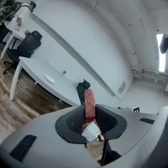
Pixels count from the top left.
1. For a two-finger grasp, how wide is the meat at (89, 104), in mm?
21 millimetres
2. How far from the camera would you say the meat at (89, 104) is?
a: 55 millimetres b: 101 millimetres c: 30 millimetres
b: 101 millimetres
